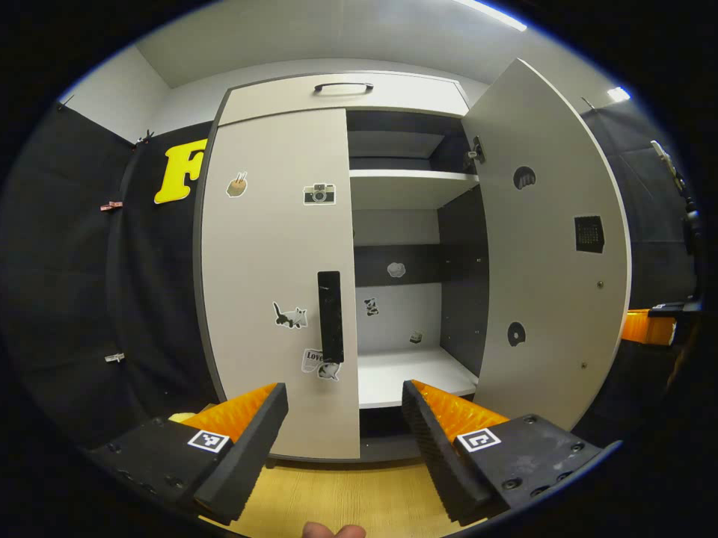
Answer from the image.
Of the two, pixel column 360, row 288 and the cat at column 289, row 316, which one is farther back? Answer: Pixel column 360, row 288
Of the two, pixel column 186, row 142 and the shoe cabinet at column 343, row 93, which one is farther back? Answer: Pixel column 186, row 142
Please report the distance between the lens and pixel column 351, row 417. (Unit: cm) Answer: 35.4 centimeters
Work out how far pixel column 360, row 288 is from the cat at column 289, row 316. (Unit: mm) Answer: 314 millimeters
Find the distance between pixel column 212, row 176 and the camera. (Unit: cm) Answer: 33.2 centimeters
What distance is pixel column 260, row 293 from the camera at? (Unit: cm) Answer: 34.0 centimeters
